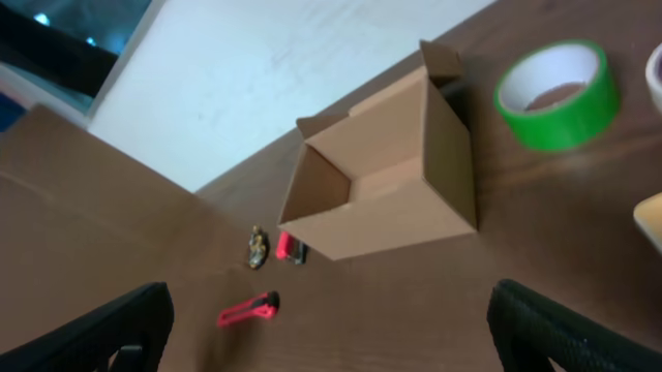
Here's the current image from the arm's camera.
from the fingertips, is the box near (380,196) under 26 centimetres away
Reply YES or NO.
YES
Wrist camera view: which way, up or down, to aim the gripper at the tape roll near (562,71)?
up
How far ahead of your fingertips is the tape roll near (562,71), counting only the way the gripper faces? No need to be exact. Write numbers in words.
twenty-six centimetres
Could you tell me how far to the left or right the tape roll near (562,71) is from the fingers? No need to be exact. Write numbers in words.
right twenty-two centimetres
